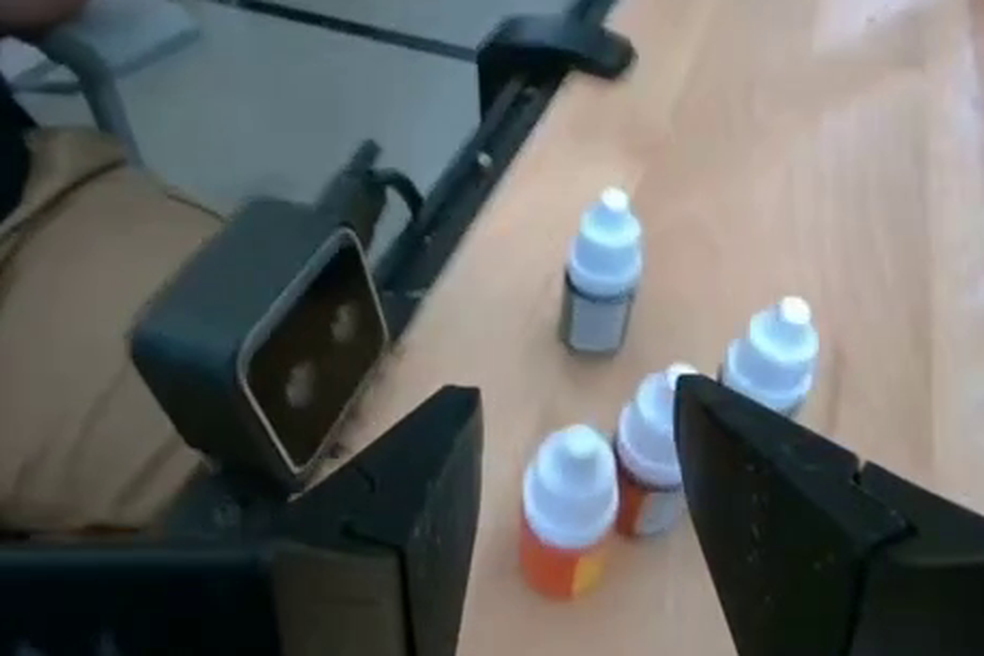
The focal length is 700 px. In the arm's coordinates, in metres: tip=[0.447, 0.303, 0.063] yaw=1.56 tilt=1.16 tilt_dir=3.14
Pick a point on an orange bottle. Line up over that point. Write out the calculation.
Orange bottle: pixel (569, 511)
Going straight down, the gripper lands at: (577, 457)
Error right in the image ≈ -0.002 m
Error up in the image ≈ -0.005 m
Image right, in the arm's axes = (cos(yaw), sin(yaw)) = (cos(1.56), sin(1.56)) = (0.011, 1.000)
Image up, in the arm's axes = (-sin(yaw), cos(yaw)) = (-1.000, 0.011)
Move = error right · image right + error up · image up = -0.002 · (0.011, 1.000) + (-0.005) · (-1.000, 0.011) = (0.005, -0.002) m
New position = tip + move = (0.447, 0.303) + (0.005, -0.002) = (0.452, 0.301) m
Length of the move = √(0.005² + (-0.002)²) = 0.005 m
Lined up before moving (within 0.02 m)? 0.005 < 0.02, so yes
